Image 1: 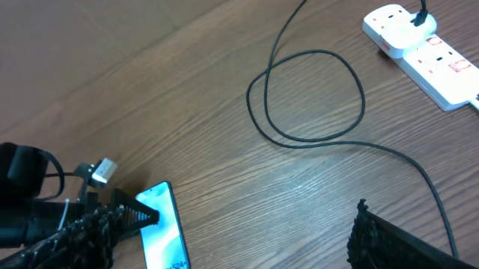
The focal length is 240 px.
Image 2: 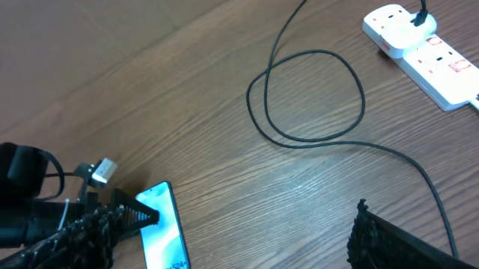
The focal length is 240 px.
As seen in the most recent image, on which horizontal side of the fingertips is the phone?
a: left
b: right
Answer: a
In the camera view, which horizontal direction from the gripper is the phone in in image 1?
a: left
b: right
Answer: a
